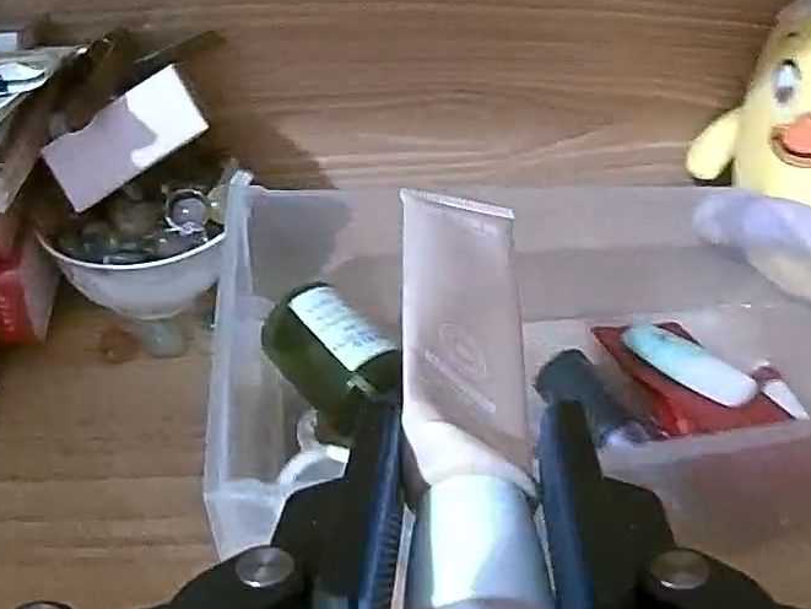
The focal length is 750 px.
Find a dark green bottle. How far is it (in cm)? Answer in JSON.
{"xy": [329, 352], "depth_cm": 27.2}
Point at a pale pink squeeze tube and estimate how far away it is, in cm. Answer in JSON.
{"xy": [479, 608], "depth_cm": 9.1}
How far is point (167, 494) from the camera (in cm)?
26.4
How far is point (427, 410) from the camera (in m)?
0.119
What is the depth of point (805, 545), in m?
0.270
